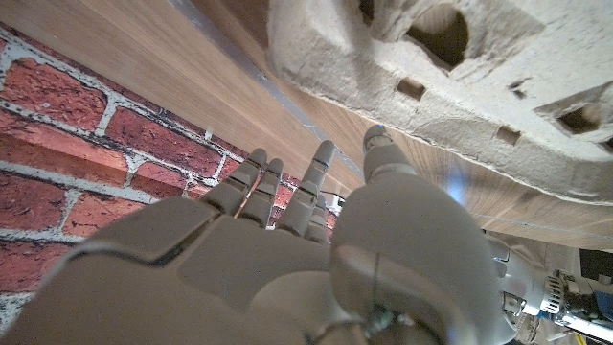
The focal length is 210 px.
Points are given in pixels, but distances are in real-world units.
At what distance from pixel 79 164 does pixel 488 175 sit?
56.6 cm

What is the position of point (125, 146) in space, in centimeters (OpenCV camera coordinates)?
(-29.6, -5.0, 34.2)

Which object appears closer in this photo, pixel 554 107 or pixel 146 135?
pixel 554 107

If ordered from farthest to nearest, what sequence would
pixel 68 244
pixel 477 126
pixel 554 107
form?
pixel 68 244, pixel 477 126, pixel 554 107

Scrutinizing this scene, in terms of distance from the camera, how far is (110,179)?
0.333 m

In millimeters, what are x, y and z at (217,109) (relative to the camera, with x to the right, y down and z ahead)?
(-135, -95, 311)

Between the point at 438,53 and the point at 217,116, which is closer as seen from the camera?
the point at 438,53

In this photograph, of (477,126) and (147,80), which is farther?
(147,80)

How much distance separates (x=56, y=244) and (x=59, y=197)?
0.060 metres

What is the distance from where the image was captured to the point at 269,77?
0.202 m

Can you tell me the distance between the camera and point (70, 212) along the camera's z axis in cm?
30.0

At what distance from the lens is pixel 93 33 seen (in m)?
0.210

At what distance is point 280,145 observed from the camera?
1.302 ft

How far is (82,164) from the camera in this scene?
30.9cm

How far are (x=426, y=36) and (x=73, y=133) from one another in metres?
0.433

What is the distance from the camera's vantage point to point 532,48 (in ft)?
0.368

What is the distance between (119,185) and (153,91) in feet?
0.505

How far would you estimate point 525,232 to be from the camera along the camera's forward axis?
54.5 centimetres

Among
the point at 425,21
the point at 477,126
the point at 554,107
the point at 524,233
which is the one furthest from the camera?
the point at 524,233

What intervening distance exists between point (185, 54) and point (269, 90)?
3.25 inches

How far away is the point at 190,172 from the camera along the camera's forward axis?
16.79 inches

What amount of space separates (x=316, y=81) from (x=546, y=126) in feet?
0.596

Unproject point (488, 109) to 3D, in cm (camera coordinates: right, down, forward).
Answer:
(13.8, -5.0, 16.4)
